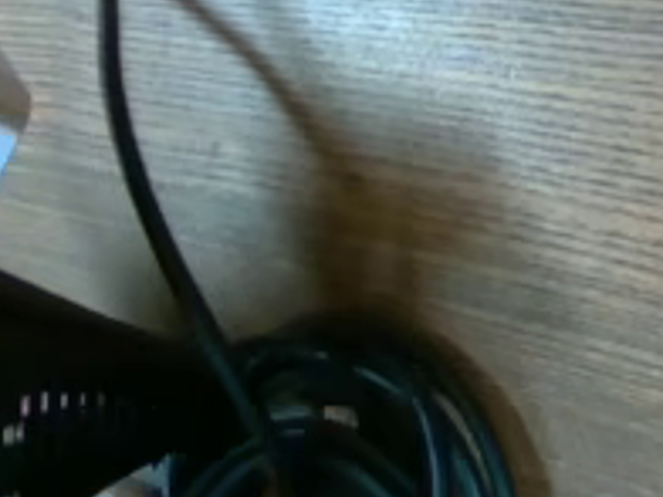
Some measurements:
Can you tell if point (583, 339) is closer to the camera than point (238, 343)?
Yes
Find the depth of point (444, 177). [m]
0.270 meters
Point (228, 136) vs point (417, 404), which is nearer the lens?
Point (417, 404)
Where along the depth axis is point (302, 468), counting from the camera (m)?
0.276 meters
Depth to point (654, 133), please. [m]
0.241 meters
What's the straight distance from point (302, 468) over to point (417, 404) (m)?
0.036 meters
